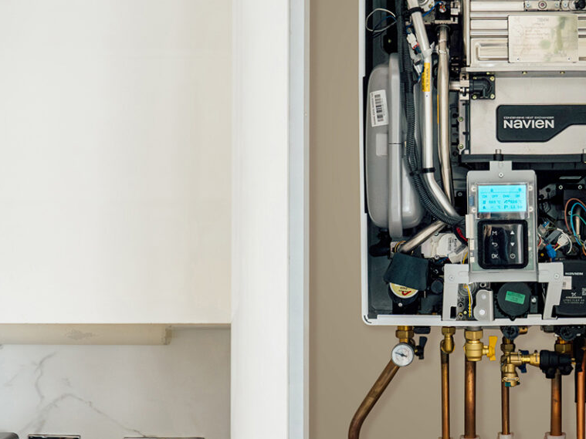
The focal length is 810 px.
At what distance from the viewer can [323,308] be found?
1.71m

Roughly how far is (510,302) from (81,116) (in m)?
0.72

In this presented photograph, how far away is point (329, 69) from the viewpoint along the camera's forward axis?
1.65 meters

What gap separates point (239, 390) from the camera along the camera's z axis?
952mm

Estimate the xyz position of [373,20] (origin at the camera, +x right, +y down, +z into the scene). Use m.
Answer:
(0.14, -0.34, 1.38)

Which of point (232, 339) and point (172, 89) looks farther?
point (172, 89)

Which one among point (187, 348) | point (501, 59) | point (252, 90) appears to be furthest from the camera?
point (187, 348)

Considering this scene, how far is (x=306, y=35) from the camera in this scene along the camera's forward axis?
102 cm

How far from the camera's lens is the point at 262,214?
3.05 ft

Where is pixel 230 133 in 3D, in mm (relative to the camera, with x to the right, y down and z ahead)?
(-88, -127, 1229)

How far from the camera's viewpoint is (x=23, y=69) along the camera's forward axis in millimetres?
1295

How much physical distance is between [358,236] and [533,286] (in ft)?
1.51

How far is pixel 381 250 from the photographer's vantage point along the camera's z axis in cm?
138

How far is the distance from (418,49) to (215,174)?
1.24 ft

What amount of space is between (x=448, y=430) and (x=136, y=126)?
83 centimetres

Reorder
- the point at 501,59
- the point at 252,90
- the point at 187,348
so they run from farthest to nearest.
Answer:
1. the point at 187,348
2. the point at 501,59
3. the point at 252,90

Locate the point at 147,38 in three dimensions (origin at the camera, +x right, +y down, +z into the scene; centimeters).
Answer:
(-21, -27, 126)

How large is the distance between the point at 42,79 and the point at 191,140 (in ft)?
0.78

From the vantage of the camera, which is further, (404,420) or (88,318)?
(404,420)

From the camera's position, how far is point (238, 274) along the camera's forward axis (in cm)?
95

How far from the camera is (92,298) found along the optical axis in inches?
50.9

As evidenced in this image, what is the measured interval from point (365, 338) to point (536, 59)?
719 mm

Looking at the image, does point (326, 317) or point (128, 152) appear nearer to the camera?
point (128, 152)
